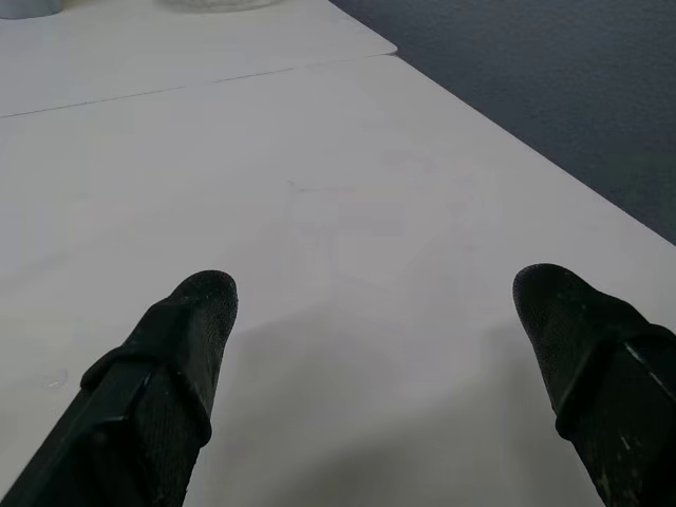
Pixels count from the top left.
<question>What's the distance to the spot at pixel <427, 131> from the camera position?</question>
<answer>233 mm</answer>
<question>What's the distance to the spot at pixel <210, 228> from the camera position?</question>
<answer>171 mm</answer>
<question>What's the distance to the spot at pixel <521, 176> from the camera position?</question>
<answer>200 mm</answer>
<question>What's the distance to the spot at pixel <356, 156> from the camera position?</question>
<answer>211 mm</answer>
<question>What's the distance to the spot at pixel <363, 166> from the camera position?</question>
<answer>205 mm</answer>
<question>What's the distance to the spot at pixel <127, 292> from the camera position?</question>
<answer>145 mm</answer>
